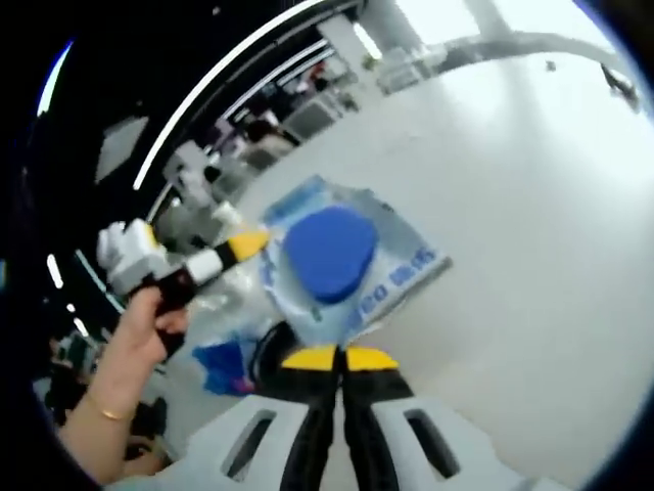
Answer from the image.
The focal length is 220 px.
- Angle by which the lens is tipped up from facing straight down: 56 deg
